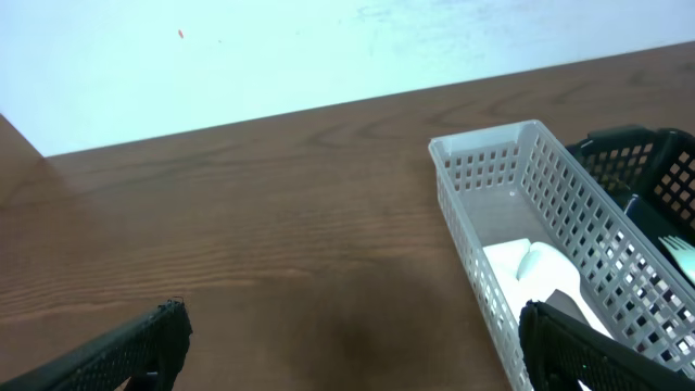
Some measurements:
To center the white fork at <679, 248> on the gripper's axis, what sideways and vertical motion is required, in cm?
right by 32.1 and down by 12.3
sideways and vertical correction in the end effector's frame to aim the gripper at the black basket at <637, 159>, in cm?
right by 30.2 and down by 5.4
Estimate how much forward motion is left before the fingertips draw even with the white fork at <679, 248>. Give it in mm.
214
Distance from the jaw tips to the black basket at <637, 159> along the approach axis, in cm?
27.5
